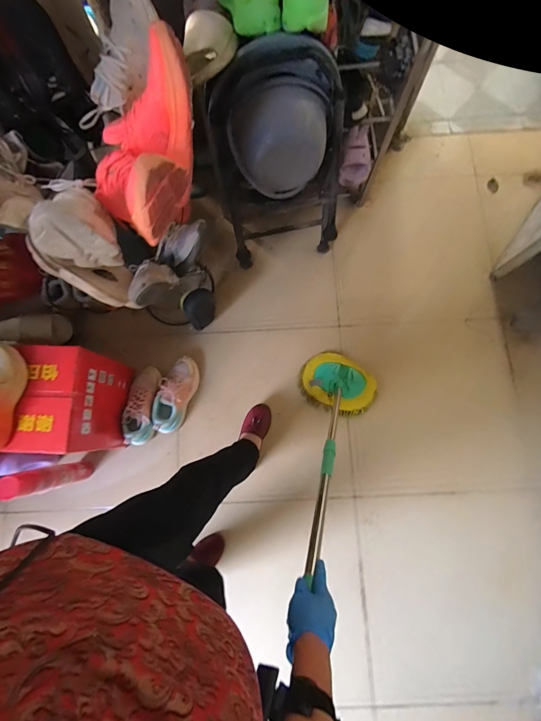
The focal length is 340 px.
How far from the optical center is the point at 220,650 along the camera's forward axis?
0.267 metres

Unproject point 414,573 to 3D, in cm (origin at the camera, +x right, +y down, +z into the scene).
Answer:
(46.1, 68.4, 109.4)

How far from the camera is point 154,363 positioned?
3.888 ft

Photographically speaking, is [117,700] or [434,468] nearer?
[117,700]

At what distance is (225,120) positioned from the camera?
0.788 m

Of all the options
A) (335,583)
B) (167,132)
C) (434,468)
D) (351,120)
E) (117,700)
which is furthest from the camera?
(434,468)

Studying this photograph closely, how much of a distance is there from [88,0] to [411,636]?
1.985m

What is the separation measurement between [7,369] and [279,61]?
0.920 metres

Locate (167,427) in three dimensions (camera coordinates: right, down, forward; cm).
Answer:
(-33.1, 21.6, 110.1)

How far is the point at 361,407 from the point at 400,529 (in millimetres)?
408

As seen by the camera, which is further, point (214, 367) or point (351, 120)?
point (214, 367)

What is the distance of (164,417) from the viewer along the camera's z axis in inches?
43.46

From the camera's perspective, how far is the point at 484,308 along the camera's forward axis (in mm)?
1184

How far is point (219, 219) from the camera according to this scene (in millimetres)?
1286

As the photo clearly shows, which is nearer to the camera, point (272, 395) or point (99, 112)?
point (99, 112)

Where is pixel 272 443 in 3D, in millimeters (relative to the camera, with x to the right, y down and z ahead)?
(7, 281, 1157)

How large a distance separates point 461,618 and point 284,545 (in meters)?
0.607

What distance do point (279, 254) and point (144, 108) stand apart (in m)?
0.742

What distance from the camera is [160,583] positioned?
11.26 inches

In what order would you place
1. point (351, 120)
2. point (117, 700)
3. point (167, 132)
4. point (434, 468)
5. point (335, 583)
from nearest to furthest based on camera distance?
point (117, 700)
point (167, 132)
point (351, 120)
point (335, 583)
point (434, 468)

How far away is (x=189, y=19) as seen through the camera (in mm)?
678

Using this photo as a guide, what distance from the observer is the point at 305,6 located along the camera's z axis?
63.2 centimetres

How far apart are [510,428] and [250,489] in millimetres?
895
